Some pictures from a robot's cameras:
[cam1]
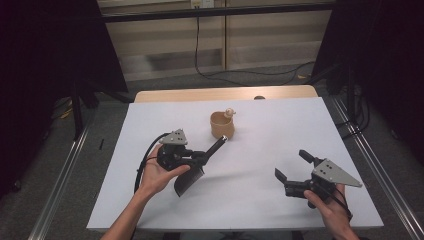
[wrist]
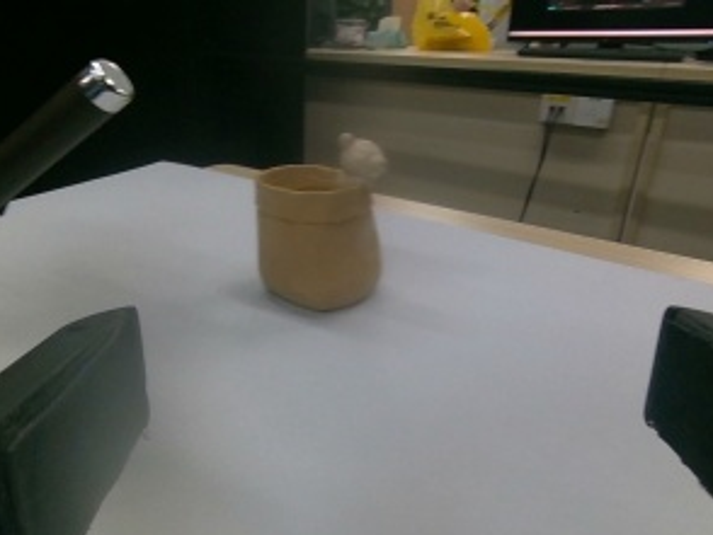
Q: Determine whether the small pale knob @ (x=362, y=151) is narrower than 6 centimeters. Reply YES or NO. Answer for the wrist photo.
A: YES
